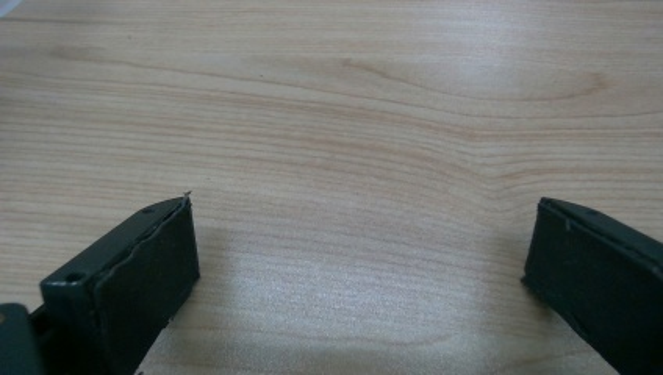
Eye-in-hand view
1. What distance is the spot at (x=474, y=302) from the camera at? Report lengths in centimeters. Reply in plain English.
Measured from the camera, the spot at (x=474, y=302) is 9.2cm away.
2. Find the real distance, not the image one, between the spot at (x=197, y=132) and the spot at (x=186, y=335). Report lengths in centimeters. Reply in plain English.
Measured in 3D, the distance from the spot at (x=197, y=132) to the spot at (x=186, y=335) is 6.6cm.
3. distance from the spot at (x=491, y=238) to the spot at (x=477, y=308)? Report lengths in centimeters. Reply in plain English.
Taking depth into account, the spot at (x=491, y=238) and the spot at (x=477, y=308) are 2.1cm apart.
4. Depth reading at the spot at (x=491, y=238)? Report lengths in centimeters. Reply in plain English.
In camera coordinates, the spot at (x=491, y=238) has a depth of 10.0cm.
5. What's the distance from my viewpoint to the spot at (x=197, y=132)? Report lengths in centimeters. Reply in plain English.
In this image, the depth of the spot at (x=197, y=132) is roughly 11.9cm.
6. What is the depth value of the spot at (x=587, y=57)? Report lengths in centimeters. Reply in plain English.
The depth of the spot at (x=587, y=57) is 13.2cm.
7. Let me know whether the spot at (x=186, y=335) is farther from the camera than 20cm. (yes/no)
No.
